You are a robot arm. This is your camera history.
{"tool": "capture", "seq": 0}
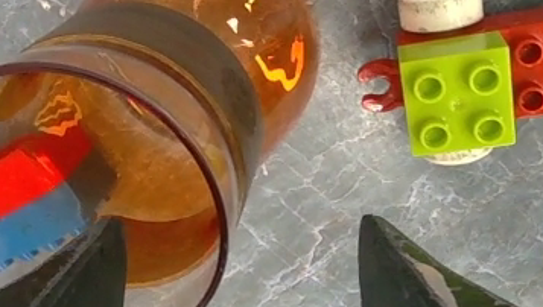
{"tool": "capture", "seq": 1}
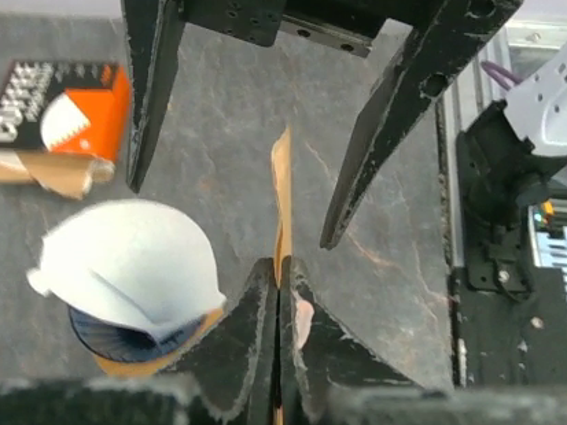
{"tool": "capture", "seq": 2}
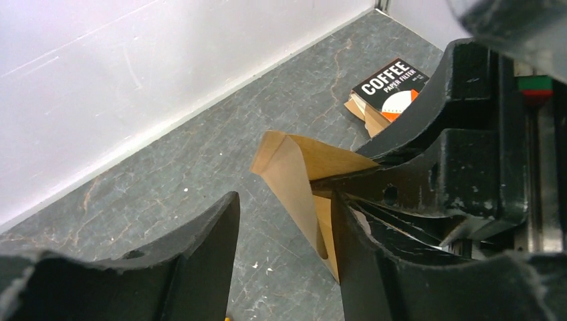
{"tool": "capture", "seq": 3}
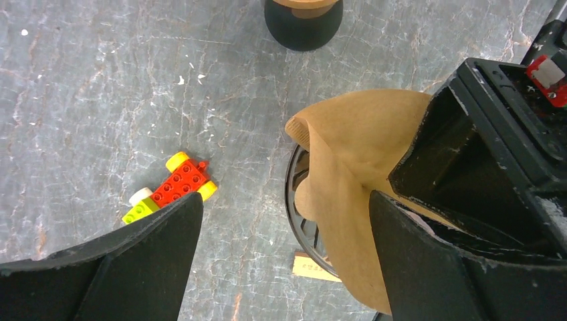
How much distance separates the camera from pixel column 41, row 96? 35.9 centimetres
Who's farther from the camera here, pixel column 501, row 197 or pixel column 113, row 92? pixel column 113, row 92
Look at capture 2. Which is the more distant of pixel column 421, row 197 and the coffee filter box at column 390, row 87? the coffee filter box at column 390, row 87
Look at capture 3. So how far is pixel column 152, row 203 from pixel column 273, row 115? 17.3 centimetres
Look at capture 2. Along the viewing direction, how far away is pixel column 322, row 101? 62.5 centimetres
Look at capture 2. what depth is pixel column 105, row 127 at 57.0 centimetres
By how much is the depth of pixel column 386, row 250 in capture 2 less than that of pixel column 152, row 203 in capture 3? 25.4 centimetres
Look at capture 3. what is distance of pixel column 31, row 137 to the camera 36.3 centimetres
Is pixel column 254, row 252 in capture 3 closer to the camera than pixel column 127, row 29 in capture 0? no
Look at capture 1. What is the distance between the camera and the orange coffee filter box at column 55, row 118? 64.6 centimetres
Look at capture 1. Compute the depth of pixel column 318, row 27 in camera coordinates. 24.7 centimetres
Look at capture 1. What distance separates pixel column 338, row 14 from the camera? 24.3 centimetres
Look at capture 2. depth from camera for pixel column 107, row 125 56.8 centimetres
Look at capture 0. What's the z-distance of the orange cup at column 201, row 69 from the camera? 15.3 centimetres
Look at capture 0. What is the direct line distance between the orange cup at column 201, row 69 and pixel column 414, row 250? 6.6 centimetres
